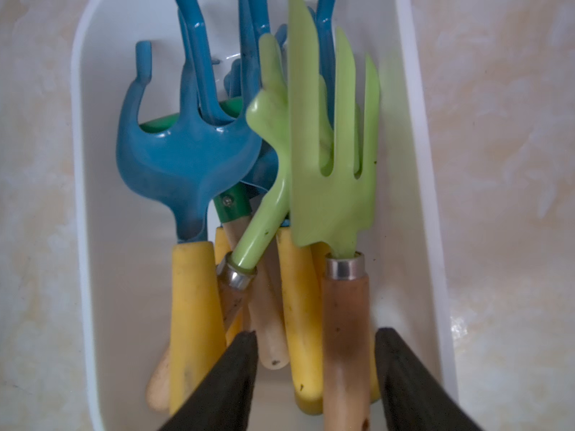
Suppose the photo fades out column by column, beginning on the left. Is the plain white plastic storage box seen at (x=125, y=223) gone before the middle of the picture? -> yes
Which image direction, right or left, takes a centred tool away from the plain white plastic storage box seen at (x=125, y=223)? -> right
